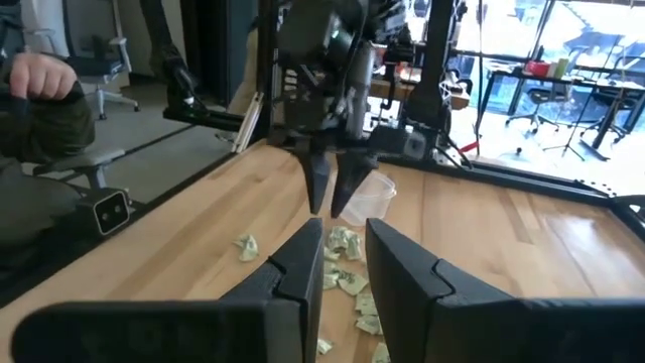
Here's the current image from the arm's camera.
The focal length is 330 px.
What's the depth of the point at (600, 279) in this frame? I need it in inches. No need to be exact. 17 inches, roughly.
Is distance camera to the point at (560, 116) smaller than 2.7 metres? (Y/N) N
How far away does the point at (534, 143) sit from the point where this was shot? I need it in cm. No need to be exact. Its depth is about 351 centimetres.
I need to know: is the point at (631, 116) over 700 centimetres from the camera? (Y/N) N
